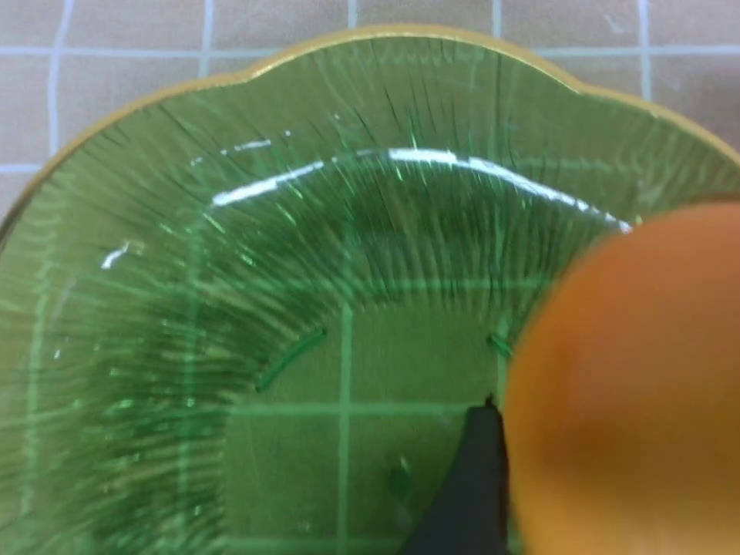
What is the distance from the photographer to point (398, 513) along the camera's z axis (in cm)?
22.0

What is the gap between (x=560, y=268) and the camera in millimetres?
221

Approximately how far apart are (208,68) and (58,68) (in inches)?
2.14

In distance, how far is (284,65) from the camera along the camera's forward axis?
20.7 centimetres

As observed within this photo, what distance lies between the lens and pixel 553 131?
0.204 m

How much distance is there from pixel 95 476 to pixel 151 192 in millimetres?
91

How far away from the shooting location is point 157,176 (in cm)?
21.4

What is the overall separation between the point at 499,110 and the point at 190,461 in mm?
147

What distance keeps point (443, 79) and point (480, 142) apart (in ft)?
0.074

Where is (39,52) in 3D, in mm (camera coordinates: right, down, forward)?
(-118, -81, 266)

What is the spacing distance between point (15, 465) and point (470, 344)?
0.142 m

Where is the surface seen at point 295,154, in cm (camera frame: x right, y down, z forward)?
(-2.2, -3.8, 21.7)

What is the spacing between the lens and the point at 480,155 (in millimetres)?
215

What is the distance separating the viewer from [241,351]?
0.772ft

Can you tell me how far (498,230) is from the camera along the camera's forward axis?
22.5 cm

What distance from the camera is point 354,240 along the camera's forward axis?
0.233 metres

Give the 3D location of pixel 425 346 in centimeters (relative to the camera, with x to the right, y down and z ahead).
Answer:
(1.8, 2.3, 22.9)

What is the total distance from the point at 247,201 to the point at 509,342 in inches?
3.76
